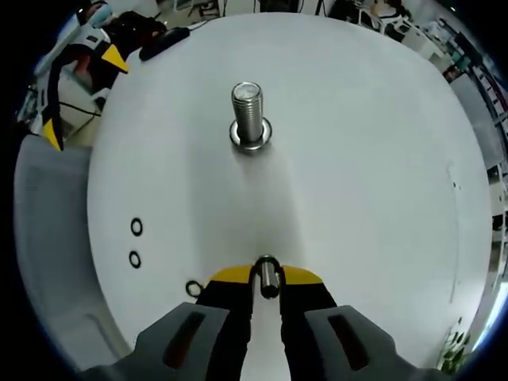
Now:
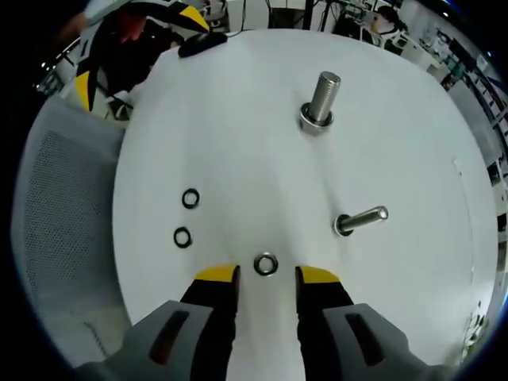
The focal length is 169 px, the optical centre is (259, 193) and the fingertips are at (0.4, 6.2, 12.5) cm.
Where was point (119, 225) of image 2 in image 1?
[95, 244]
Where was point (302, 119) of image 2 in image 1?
[234, 139]
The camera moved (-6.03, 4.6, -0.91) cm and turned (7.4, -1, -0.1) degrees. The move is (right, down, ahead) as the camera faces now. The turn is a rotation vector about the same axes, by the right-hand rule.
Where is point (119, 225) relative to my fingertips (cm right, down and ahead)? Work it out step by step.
Same point in image 1: (95, 244)
Lens distortion: too large to triangulate
Estimated depth ≈ 13.7 cm
Right of the camera ≈ -15.5 cm
Down from the camera ≈ 3.6 cm
Offset = (right, down, depth) - fingertips = (-15.5, 3.6, 13.7) - (0.4, 6.2, 12.5) = (-15.9, -2.6, 1.2) cm
Between the fingers? no
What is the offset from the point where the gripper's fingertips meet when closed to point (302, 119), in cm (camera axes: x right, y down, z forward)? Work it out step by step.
Same point in image 1: (234, 139)
Lens distortion: too large to triangulate
Estimated depth ≈ 15.3 cm
Right of the camera ≈ 4.3 cm
Down from the camera ≈ -7.4 cm
Offset = (right, down, depth) - fingertips = (4.3, -7.4, 15.3) - (0.4, 6.2, 12.5) = (3.9, -13.6, 2.8) cm
Between the fingers? no
